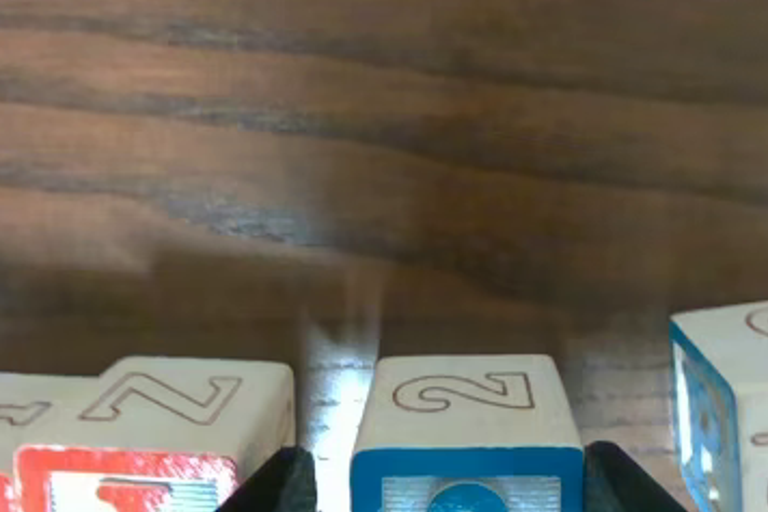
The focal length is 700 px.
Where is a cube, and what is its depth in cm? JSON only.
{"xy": [467, 472], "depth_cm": 8.5}
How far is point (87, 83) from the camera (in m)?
0.108
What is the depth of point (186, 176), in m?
0.111
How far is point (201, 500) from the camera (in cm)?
9.0
